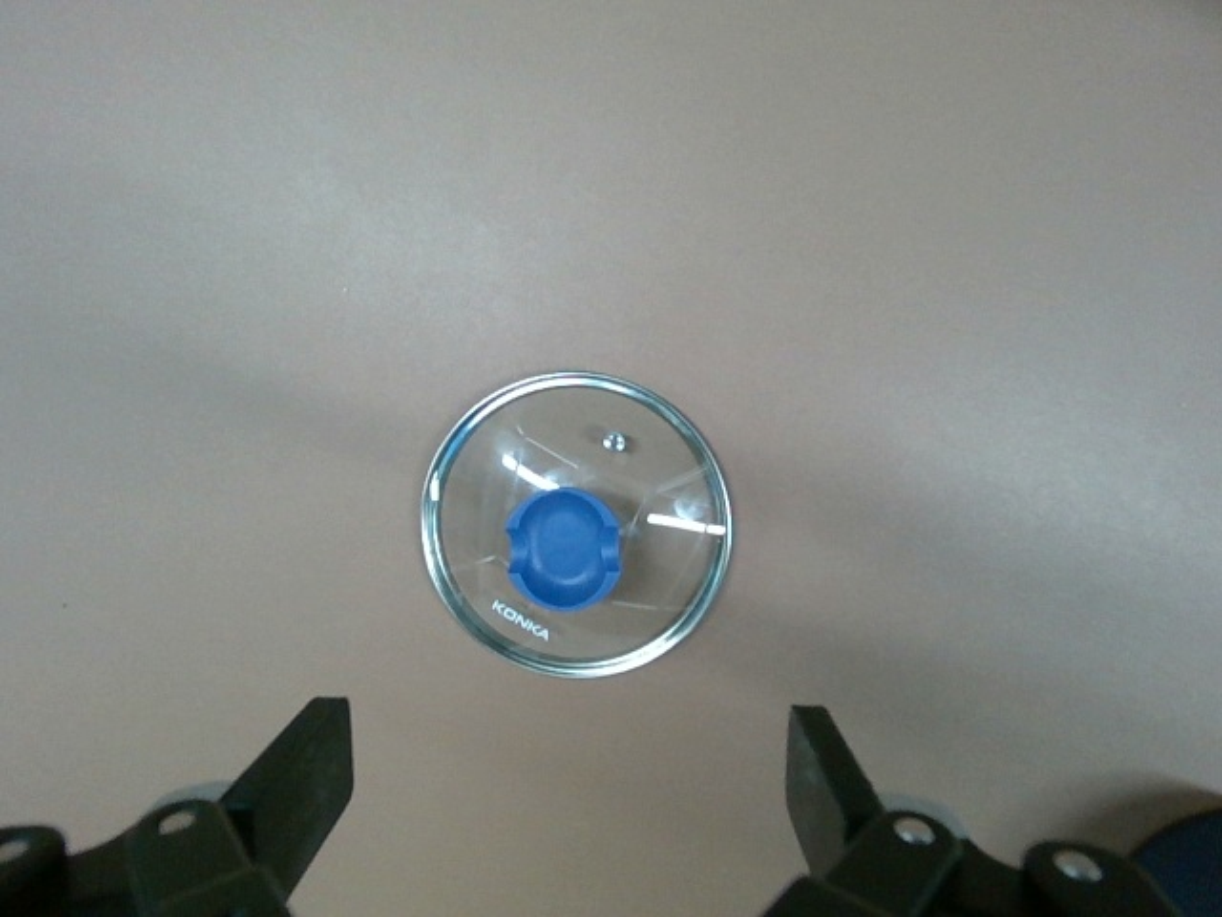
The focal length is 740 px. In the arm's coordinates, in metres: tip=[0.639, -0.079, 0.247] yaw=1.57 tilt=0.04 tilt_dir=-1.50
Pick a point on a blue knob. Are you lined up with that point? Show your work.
Blue knob: at (562, 530)
Where the gripper would land: (613, 558)
Error right in the image ≈ -0.025 m
Error up in the image ≈ 0.014 m
Image right, in the arm's axes = (cos(yaw), sin(yaw)) = (cos(1.57), sin(1.57)) = (0.001, 1.000)
Image up, in the arm's axes = (-sin(yaw), cos(yaw)) = (-1.000, 0.001)
Move = error right × image right + error up × image up = -0.025 × (0.001, 1.000) + 0.014 × (-1.000, 0.001) = (-0.014, -0.025) m
Target = tip + move = (0.639, -0.079) + (-0.014, -0.025) = (0.625, -0.104) m
Distance to move = √((-0.014)² + (-0.025)²) = 0.029 m
Lined up (within 0.02 m)? 0.029 ≥ 0.02, so no
